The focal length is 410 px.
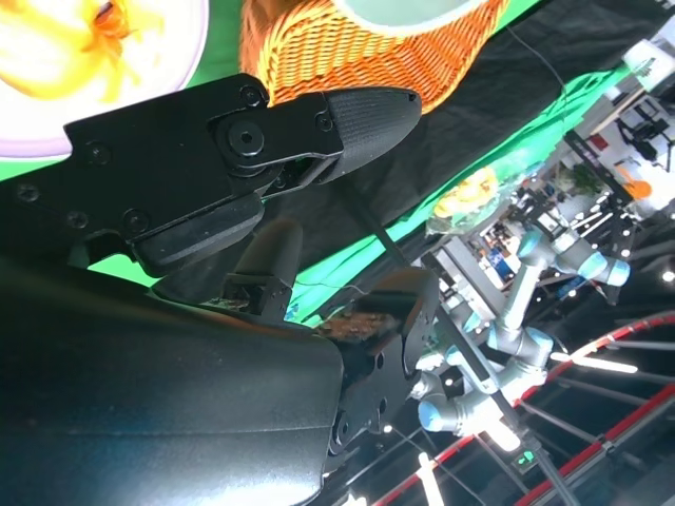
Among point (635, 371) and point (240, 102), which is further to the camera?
point (635, 371)

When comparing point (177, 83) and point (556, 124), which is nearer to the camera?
point (177, 83)

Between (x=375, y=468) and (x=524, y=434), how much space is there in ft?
13.78

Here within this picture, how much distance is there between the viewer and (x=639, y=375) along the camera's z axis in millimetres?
4250

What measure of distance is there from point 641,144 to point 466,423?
4.87m

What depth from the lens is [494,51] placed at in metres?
0.93

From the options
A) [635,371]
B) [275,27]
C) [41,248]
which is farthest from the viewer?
[635,371]

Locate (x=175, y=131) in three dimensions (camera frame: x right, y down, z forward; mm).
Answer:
(-31, -22, 75)

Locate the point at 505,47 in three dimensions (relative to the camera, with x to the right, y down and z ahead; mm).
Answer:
(371, -470, 931)

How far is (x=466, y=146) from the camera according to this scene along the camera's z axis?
36.84 inches

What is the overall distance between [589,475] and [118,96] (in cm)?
426.1

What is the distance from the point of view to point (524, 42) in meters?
0.93

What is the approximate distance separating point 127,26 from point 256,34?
85 millimetres

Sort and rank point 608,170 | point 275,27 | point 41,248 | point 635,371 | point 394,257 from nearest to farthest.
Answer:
point 41,248, point 275,27, point 394,257, point 608,170, point 635,371

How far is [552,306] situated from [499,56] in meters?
5.54

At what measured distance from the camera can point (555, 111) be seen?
3.130 feet

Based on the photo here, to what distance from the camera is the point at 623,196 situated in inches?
115.71

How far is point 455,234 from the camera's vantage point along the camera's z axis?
1.12 metres

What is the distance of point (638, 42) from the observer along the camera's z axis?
0.92 meters

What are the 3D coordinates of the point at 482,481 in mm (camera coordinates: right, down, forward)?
(1273, 2110, 3727)

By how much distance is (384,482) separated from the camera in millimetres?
4397
